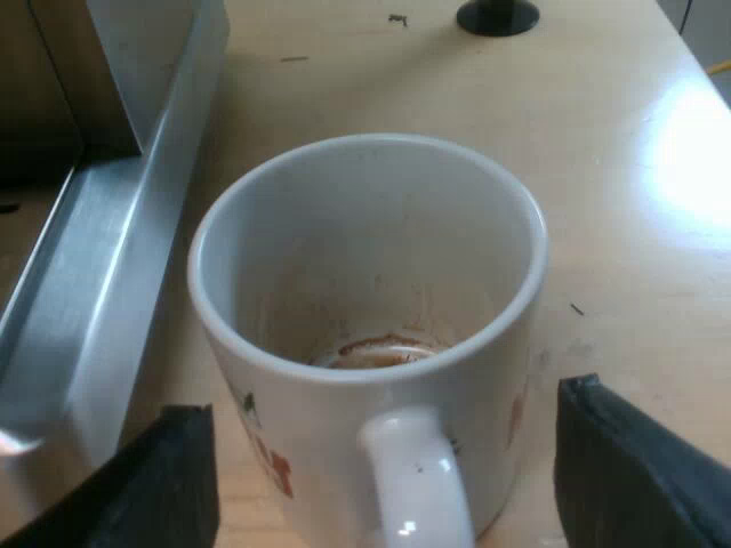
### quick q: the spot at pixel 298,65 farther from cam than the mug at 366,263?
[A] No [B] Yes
B

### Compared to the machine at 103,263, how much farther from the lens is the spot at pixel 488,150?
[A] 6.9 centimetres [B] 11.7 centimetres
B

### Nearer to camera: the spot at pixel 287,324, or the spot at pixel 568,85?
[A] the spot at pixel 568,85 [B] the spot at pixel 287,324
B

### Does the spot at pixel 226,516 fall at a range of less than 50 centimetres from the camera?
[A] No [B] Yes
B

